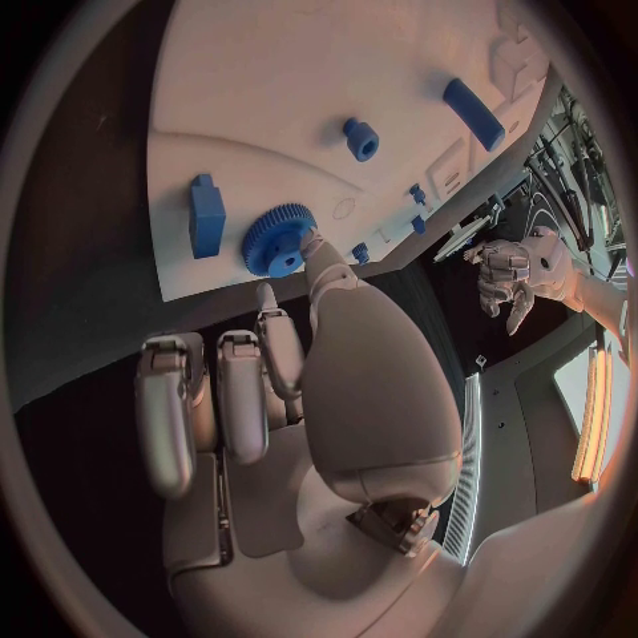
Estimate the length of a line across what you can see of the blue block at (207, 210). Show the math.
Real size ≈ 3.1 cm
Endpoints: (207, 174), (207, 257)
Size in the image = 257 − 174 = 83 px
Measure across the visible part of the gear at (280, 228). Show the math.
Real size ≈ 5.0 cm
Endpoints: (263, 275), (290, 203)
Size in the image = √((290 − 263)² + (275 − 203)²) = 77 px
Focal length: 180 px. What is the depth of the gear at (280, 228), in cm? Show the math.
Depth = focal length × real size / size in the image = 180 × 5.0 / 77 = 11.7 cm
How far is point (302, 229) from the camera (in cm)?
12.1
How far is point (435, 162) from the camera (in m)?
0.134
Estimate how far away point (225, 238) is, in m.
0.104
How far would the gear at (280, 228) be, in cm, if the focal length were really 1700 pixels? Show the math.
Depth = focal length × real size / size in the image = 1700 × 5.0 / 77 = 110.4 cm
